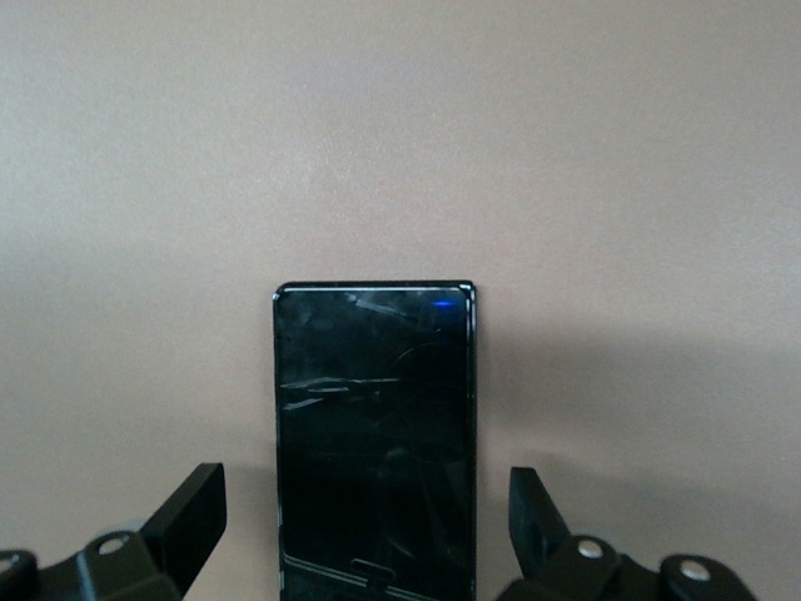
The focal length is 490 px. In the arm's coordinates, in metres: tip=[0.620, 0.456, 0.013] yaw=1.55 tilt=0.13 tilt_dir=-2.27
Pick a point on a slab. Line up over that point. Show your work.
Slab: at (376, 438)
Going straight down, the gripper lands at: (375, 469)
Gap right in the image ≈ 0.001 m
Gap up in the image ≈ 0.011 m
Image right, in the arm's axes = (cos(yaw), sin(yaw)) = (cos(1.55), sin(1.55)) = (0.021, 1.000)
Image up, in the arm's axes = (-sin(yaw), cos(yaw)) = (-1.000, 0.021)
Move = gap right * image right + gap up * image up = 0.001 * (0.021, 1.000) + 0.011 * (-1.000, 0.021) = (-0.011, 0.001) m
New position = tip + move = (0.620, 0.456) + (-0.011, 0.001) = (0.609, 0.457) m
Distance to move = sqrt((-0.011)^2 + 0.001^2) = 0.011 m
Lined up before the move (within 0.02 m)? 0.011 < 0.02, so yes
